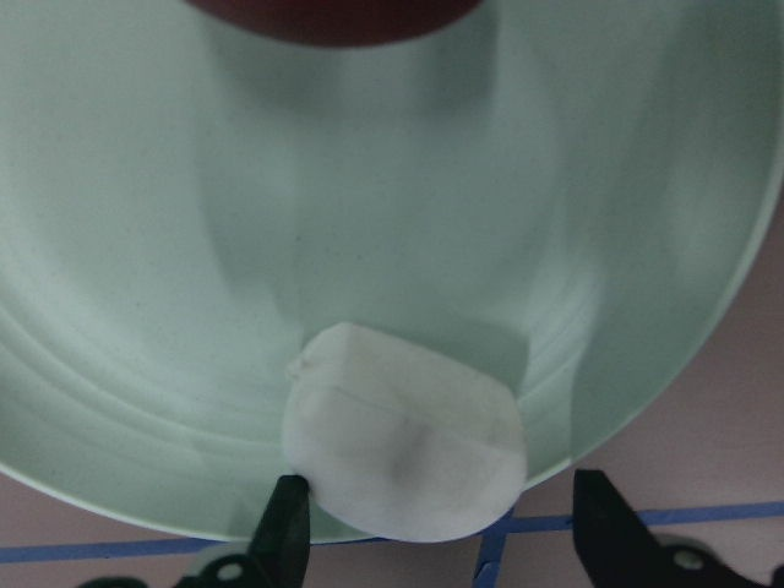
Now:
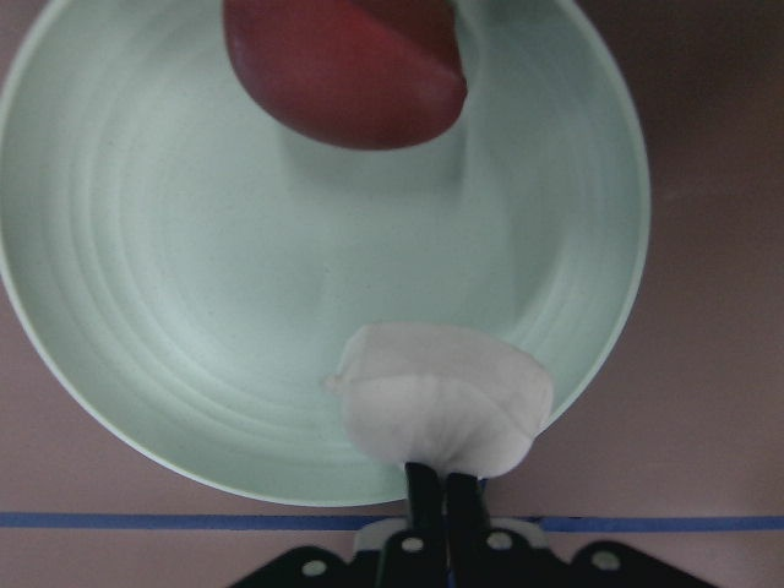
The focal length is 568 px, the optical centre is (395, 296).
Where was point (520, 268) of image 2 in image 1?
[573, 221]
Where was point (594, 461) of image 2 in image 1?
[653, 452]
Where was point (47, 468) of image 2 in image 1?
out of view
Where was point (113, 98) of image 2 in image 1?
out of view
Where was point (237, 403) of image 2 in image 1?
[191, 416]
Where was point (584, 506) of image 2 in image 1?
[637, 501]
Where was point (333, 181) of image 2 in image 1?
[295, 104]
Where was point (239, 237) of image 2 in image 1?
[163, 194]
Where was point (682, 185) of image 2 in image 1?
out of view
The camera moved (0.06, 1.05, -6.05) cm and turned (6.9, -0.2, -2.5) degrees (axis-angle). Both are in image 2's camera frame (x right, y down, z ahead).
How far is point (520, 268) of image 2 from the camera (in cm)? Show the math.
Match in image 1: (573, 221)
Lens distortion: small
With the camera's turn undone = (573, 221) rotated by (-6.9, 0.2, 2.5) degrees = (575, 298)
Disparity in x = 575 − 520 = 55 px
Pixels from centre = 575 − 395 = 180 px
Depth = (focal length × move right − pixels from centre × move ahead) / disparity = (568 × 0.06 − 180 × (-6.05)) / 55 = (34.08 − (-1089)) / 55 = 1123.08 / 55 = 20.4 cm
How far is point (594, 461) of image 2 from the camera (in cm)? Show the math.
Match in image 1: (653, 452)
Lens distortion: small
With the camera's turn undone = (653, 452) rotated by (-6.9, 0.2, 2.5) degrees = (658, 541)
Disparity in y = 541 − 461 = 80 px
Pixels from centre = 541 − 296 = 245 px
Depth = (focal length × move down − pixels from centre × move ahead) / disparity = (568 × 1.05 − 245 × (-6.05)) / 80 = (596.4 − (-1482.25)) / 80 = 2078.65 / 80 = 26.0 cm
